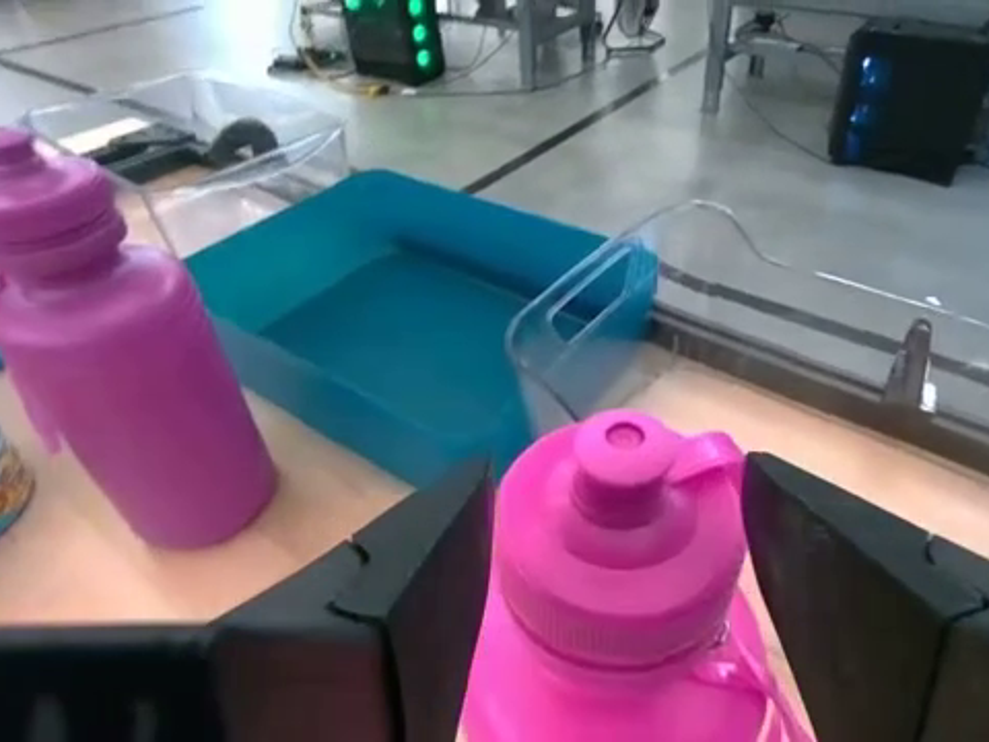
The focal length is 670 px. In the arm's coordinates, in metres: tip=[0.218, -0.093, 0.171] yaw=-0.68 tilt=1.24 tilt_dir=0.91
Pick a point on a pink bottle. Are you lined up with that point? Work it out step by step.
Pink bottle: at (617, 567)
Where the gripper would land if lowered straight down: (628, 479)
Gap right in the image ≈ -0.002 m
Gap up in the image ≈ -0.007 m
Image right, in the arm's axes = (cos(yaw), sin(yaw)) = (cos(-0.68), sin(-0.68)) = (0.778, -0.629)
Image up, in the arm's axes = (-sin(yaw), cos(yaw)) = (0.629, 0.778)
Move = gap right * image right + gap up * image up = -0.002 * (0.778, -0.629) + (-0.007) * (0.629, 0.778) = (-0.006, -0.004) m
Target = tip + move = (0.218, -0.093) + (-0.006, -0.004) = (0.212, -0.097) m
Distance to move = sqrt((-0.006)^2 + (-0.004)^2) = 0.007 m
Lined up (within 0.02 m)? 0.007 < 0.02, so yes
